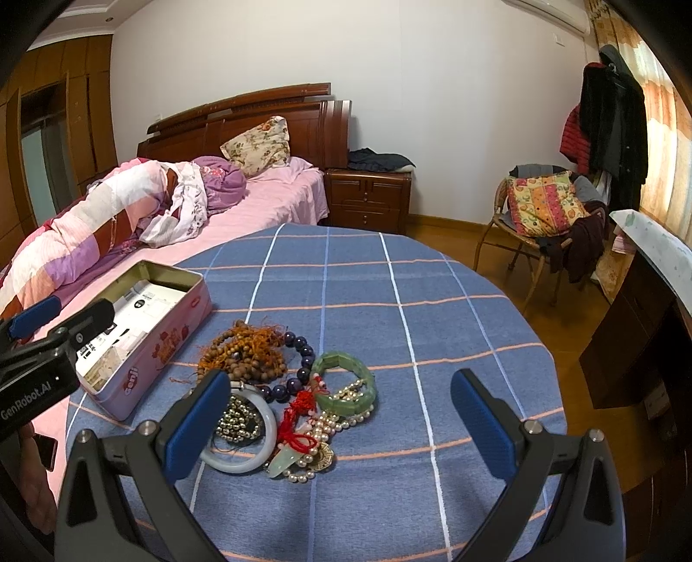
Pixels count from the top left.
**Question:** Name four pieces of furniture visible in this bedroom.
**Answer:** Bed, nightstand, chair, table

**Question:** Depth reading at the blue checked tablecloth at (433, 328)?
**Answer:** Around 28.0 centimeters

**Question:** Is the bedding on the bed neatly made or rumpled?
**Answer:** The bedding is rumpled and piled up on the bed.

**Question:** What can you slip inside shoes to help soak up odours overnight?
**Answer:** Baking soda

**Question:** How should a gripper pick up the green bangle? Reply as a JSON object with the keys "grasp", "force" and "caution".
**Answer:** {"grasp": "pinch one side of the ring", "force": "gentle", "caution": "free it from the nearby beads first and avoid dropping it, as it may crack"}

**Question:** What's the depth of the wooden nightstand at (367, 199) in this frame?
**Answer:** Around 154.3 centimeters

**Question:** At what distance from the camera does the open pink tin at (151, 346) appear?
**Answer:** Around 21.8 centimeters

